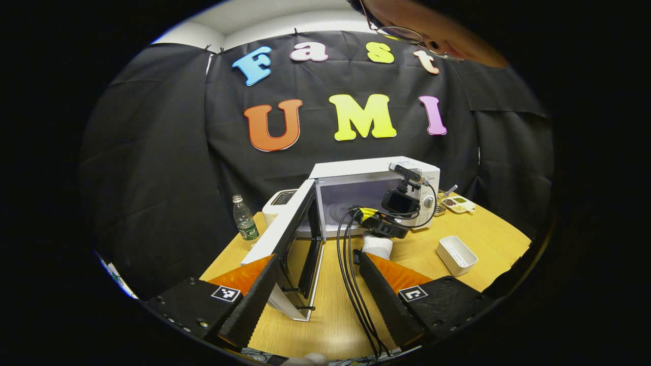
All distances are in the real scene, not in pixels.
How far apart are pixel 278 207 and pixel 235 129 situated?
0.56m

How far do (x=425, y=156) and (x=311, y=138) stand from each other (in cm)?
64.8

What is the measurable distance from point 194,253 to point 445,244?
105.0 cm

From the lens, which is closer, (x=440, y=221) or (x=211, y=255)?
(x=440, y=221)

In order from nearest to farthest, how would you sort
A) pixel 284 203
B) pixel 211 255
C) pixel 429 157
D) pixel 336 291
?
pixel 336 291
pixel 284 203
pixel 211 255
pixel 429 157

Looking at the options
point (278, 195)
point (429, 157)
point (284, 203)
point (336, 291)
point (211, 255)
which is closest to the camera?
point (336, 291)

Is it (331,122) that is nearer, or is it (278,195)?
(278,195)

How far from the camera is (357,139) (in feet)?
2.54

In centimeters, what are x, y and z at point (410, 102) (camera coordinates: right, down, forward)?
(49.3, -53.4, 71.8)

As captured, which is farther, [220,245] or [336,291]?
[220,245]

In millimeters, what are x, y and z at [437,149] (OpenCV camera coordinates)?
(663, -239, 767)

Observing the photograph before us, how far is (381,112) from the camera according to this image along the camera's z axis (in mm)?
739

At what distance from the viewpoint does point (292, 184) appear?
796mm

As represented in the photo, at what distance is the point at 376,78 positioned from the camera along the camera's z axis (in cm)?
68.5

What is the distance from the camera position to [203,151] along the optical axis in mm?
633

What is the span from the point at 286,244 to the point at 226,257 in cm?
40.3

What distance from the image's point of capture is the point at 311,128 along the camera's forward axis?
29.42 inches

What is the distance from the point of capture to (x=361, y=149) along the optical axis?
78.8 centimetres

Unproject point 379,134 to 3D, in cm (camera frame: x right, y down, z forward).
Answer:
(28.7, -30.0, 76.9)

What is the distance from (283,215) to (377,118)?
75.9cm

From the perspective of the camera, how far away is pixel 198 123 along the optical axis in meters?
0.57

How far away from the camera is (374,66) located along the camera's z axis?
0.66 meters

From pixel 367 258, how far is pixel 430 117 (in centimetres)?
97.2
